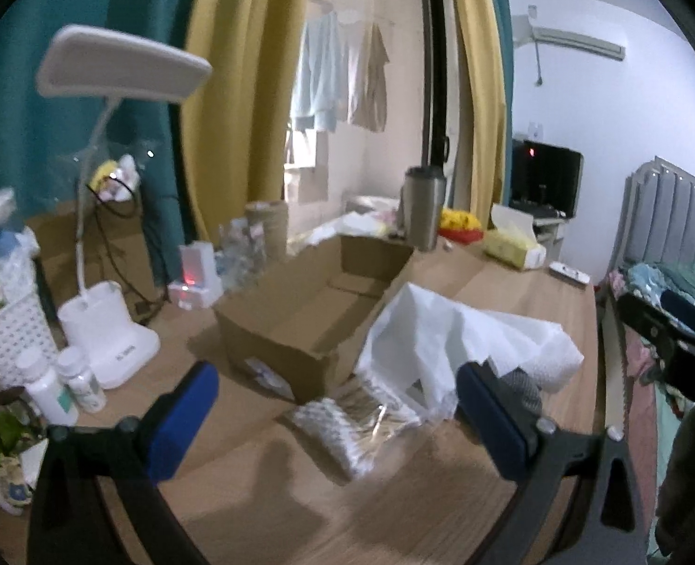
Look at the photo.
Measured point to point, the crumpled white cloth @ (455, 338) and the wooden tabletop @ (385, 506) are 14.4 cm apart.
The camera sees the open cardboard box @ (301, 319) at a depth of 34.2 cm.
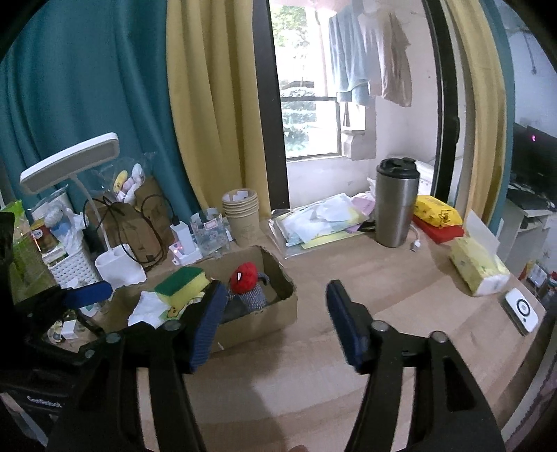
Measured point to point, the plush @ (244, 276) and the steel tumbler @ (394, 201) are 28.9 cm apart.
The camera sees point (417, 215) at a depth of 44.0 cm.
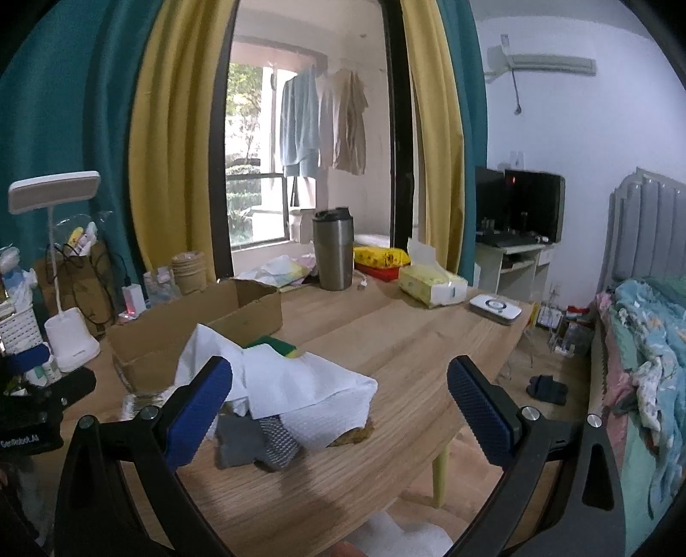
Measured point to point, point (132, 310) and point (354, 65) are 171.9 cm apart.
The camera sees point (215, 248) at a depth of 65.6 cm.
